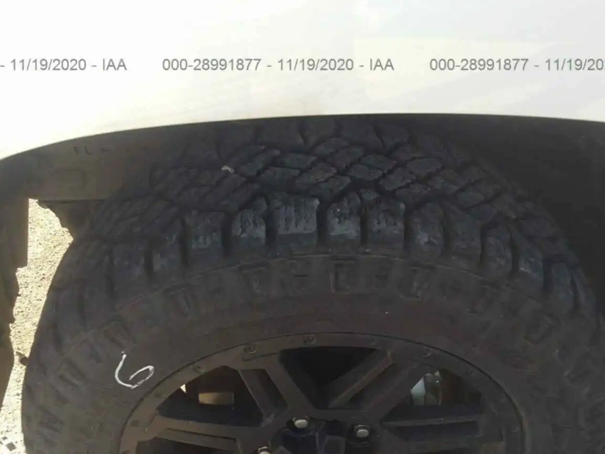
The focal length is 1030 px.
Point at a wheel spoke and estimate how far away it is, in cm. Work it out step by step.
Position in the image: (200, 424)
Edge pixels: (153, 418), (255, 432)
Size in pixels = sqrt((255 - 153)^2 + (432 - 418)^2) = 103 px
True size: about 13.9 cm
Distance from the camera = focal length * true size / size in pixels = 1030 * 13.9 / 103 = 139.0 cm
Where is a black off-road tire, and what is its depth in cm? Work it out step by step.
Position in the image: (314, 279)
Edge pixels: (39, 332), (593, 296)
Size in pixels = sqrt((593 - 39)^2 + (332 - 296)^2) = 555 px
True size: about 67.7 cm
Distance from the camera = focal length * true size / size in pixels = 1030 * 67.7 / 555 = 125.6 cm
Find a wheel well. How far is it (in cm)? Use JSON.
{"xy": [583, 177], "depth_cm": 143.7}
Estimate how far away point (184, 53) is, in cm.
108.9
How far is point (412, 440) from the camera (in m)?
1.416
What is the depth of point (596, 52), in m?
1.088
